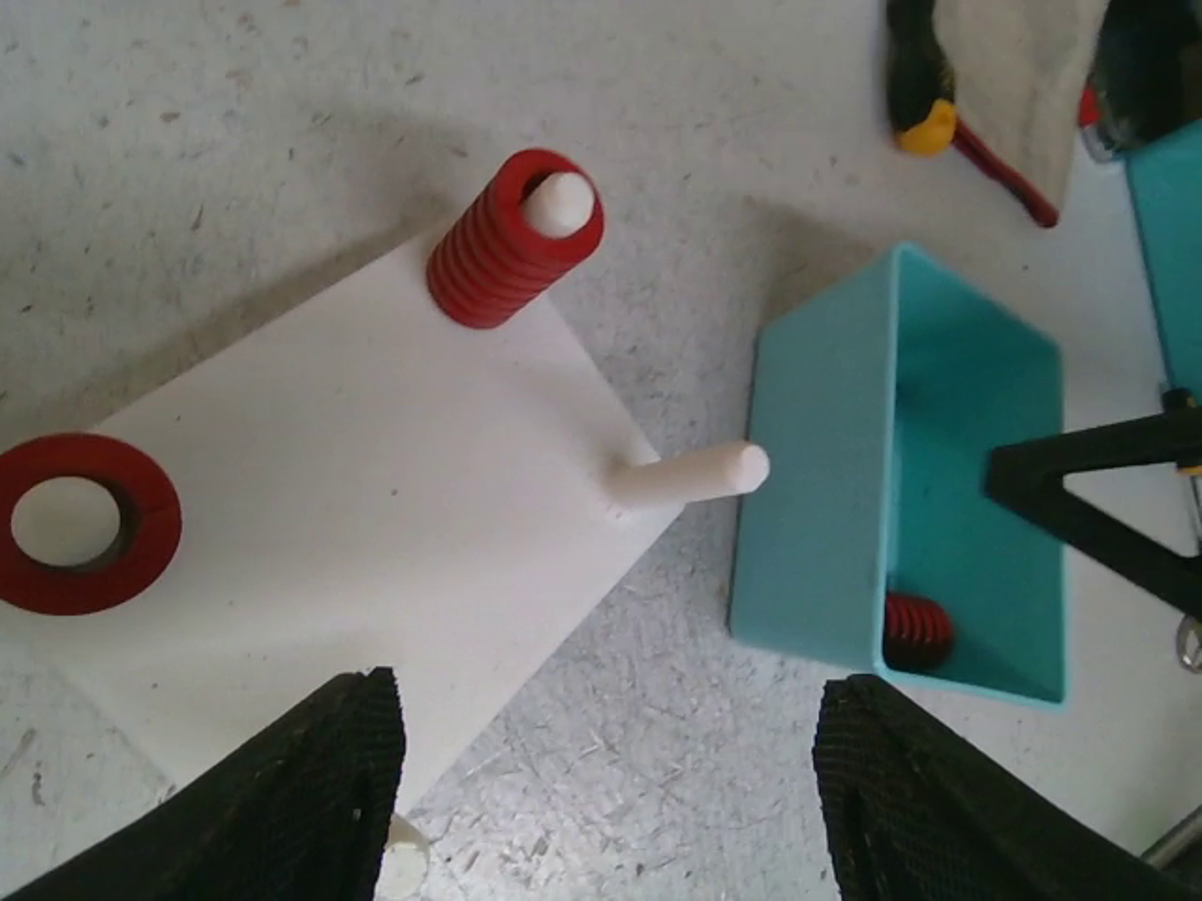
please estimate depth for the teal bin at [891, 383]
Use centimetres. ~23.1 cm
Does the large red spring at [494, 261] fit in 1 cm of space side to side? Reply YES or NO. NO
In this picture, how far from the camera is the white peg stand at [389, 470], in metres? ~0.201 m
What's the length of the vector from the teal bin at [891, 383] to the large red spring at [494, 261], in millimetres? ~129 mm
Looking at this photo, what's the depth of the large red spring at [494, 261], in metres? ~0.183 m
